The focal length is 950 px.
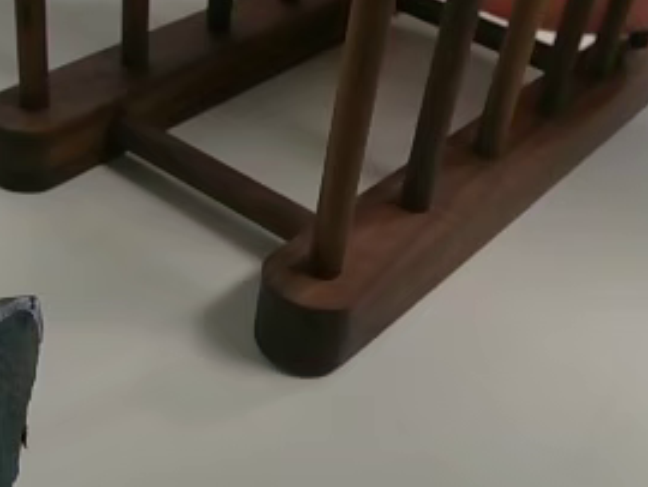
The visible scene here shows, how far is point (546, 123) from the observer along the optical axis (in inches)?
10.72

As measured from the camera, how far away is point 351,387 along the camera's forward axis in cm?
20.2

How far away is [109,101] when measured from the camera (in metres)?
0.251

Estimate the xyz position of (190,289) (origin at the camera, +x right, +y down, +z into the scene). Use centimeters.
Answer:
(-3.1, 1.1, 21.9)

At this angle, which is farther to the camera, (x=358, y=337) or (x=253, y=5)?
(x=253, y=5)

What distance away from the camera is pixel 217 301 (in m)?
0.217

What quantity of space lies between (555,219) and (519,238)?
0.055 ft

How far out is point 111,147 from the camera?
0.839 ft

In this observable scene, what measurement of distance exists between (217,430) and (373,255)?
0.053 m

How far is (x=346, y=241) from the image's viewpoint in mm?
215

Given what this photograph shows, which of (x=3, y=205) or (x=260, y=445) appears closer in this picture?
(x=260, y=445)

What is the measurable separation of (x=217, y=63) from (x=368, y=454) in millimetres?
142

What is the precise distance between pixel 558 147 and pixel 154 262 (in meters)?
0.118

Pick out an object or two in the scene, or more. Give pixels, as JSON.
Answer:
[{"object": "rack", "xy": [306, 159]}]

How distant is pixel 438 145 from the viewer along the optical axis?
0.730 ft

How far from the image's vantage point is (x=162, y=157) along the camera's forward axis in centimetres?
24.7

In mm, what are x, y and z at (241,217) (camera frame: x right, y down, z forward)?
(-21, -7, 239)

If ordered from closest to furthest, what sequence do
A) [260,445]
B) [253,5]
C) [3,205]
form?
1. [260,445]
2. [3,205]
3. [253,5]
